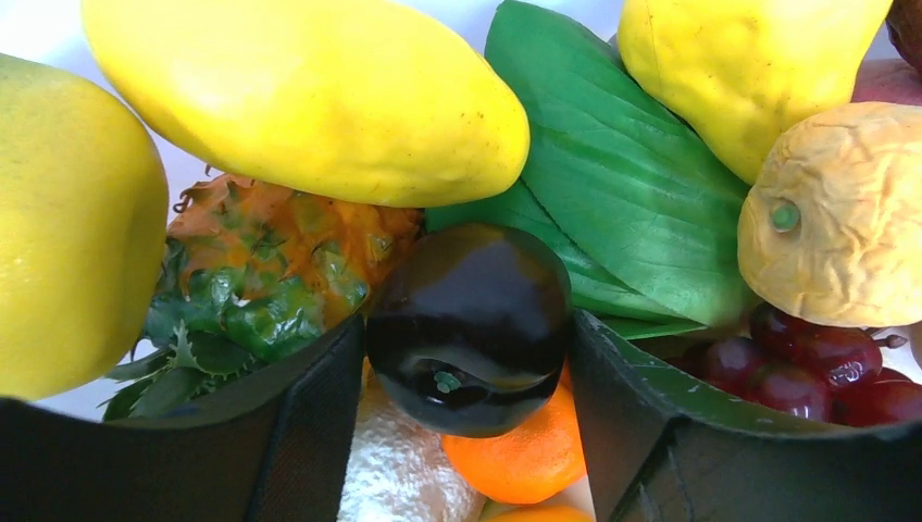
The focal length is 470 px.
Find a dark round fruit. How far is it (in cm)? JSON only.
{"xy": [469, 325], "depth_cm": 11.8}
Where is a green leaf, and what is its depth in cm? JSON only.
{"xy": [632, 185], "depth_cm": 15.8}
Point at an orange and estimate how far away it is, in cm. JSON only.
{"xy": [520, 467], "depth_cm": 16.6}
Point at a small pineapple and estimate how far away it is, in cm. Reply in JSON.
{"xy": [279, 256], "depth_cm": 14.0}
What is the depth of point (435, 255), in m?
0.129
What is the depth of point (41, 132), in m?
0.084
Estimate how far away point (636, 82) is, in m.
0.165
